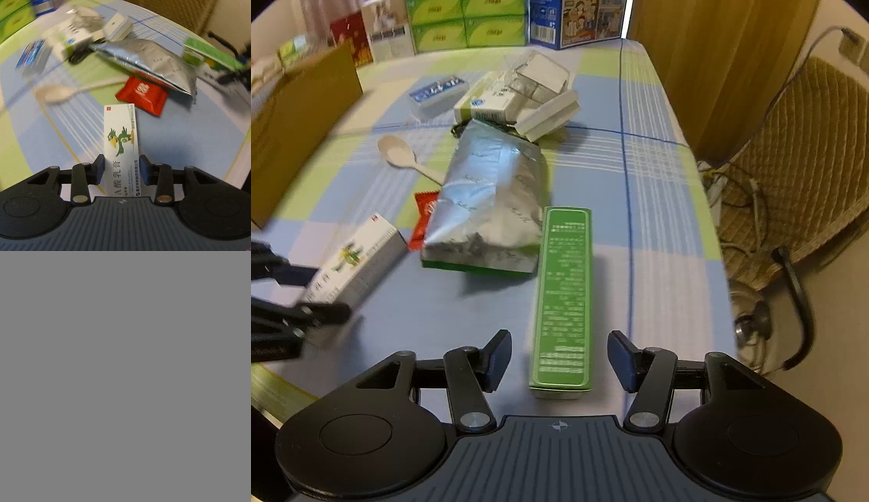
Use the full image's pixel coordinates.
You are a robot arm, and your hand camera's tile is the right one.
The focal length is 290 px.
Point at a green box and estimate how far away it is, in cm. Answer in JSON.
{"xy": [565, 293], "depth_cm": 15.0}
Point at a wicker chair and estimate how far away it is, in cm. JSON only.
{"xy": [792, 154], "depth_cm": 49.2}
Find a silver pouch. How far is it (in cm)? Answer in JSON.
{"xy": [488, 204], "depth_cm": 19.6}
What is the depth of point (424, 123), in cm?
33.1
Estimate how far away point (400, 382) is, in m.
0.07
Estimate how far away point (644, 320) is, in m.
0.21
